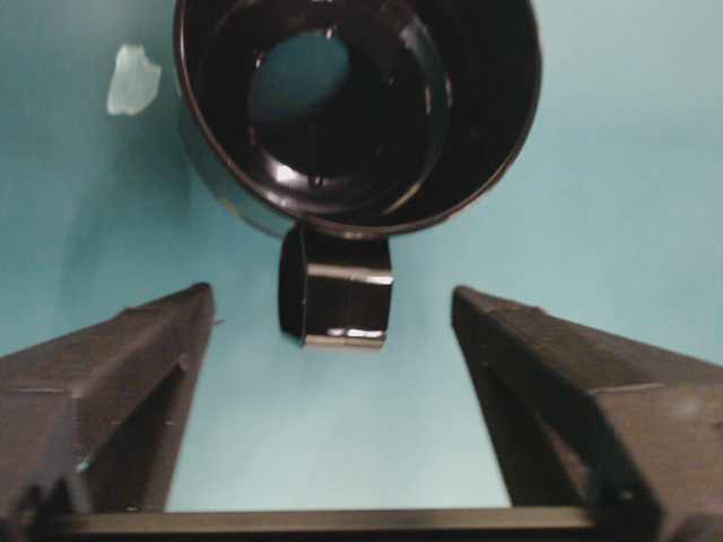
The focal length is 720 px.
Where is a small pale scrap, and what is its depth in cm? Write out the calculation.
Location: (137, 76)
Edge pixels: (128, 114), (142, 47)
Size in pixels = sqrt((142 - 128)^2 + (114 - 47)^2) = 68 px
True size ≈ 1.8 cm
Distance = focal length * true size / size in pixels = 720 * 1.8 / 68 = 19.1 cm
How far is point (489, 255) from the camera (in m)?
0.21
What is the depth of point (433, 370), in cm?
20.1
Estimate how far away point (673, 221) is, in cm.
21.9
